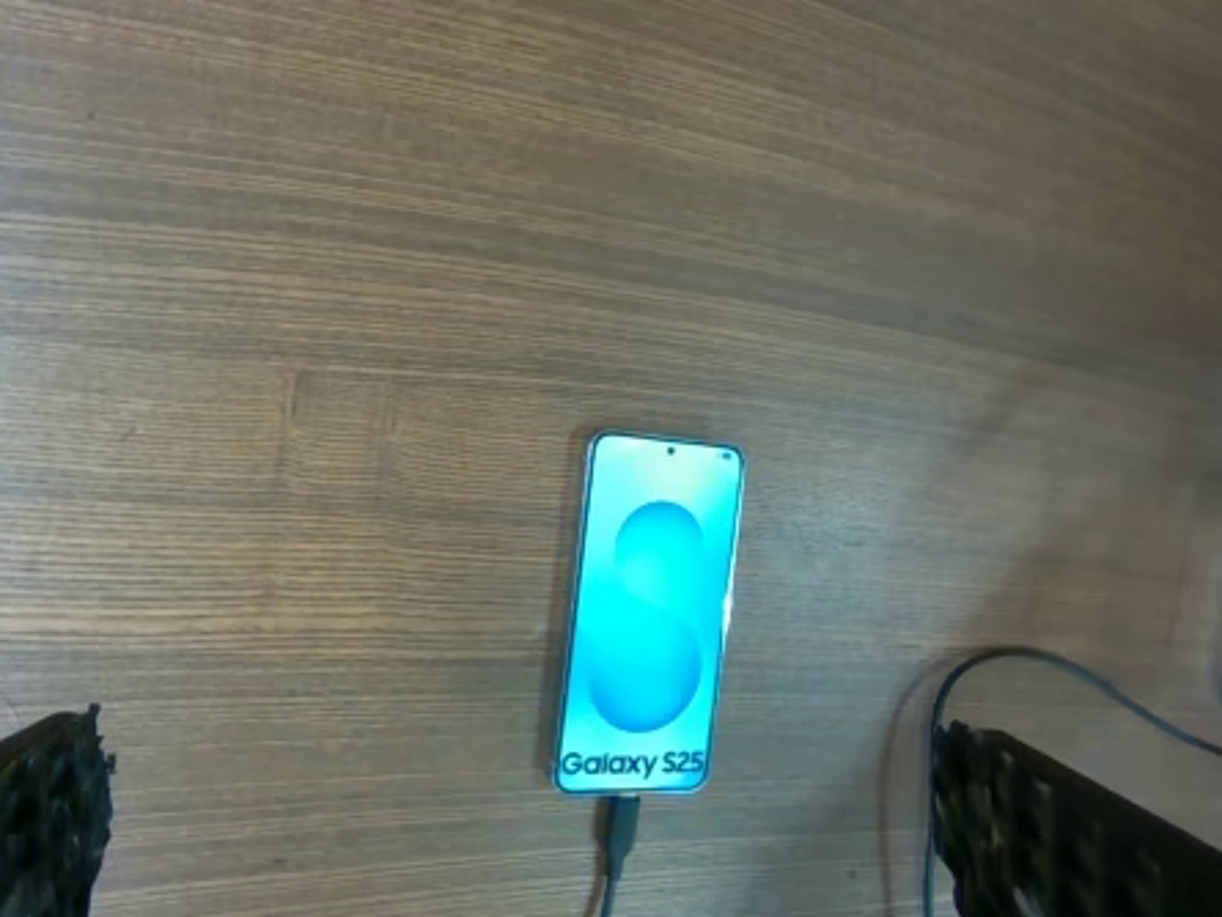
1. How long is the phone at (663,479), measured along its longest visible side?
It comes to about 14.4 cm.
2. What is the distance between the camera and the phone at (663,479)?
It's 36.4 cm away.
